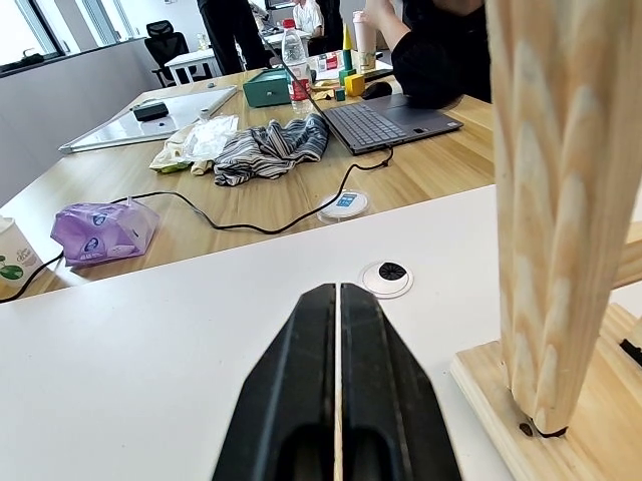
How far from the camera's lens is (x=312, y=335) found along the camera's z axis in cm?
7.0

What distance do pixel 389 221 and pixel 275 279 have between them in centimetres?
17.1

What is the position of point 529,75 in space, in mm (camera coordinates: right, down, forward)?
(57, -55, 87)

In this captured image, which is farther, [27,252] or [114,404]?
[27,252]

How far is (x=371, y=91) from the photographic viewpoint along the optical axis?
35.09 inches

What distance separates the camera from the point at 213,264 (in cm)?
40.3

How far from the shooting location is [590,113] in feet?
0.267

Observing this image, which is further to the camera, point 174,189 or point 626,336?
point 174,189

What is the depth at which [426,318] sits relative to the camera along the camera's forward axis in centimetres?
29.1

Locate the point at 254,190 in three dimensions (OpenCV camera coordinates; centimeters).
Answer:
(-14.5, -13.9, 56.9)

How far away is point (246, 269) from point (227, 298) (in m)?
0.049

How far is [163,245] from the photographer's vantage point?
0.479m

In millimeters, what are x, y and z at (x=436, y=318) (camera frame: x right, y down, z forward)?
(100, 51, 290)

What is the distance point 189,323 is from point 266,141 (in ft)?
1.437

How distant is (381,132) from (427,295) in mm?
471

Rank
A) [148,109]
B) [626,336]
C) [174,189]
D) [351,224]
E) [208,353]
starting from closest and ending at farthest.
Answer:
[626,336]
[208,353]
[351,224]
[174,189]
[148,109]

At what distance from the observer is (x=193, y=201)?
572 millimetres

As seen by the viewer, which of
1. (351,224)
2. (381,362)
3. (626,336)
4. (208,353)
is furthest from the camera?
(351,224)

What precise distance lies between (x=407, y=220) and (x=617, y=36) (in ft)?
1.113

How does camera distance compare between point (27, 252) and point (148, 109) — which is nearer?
point (27, 252)

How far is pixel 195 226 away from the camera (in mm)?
505

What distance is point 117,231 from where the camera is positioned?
452mm

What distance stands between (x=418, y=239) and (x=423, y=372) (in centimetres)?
33.0
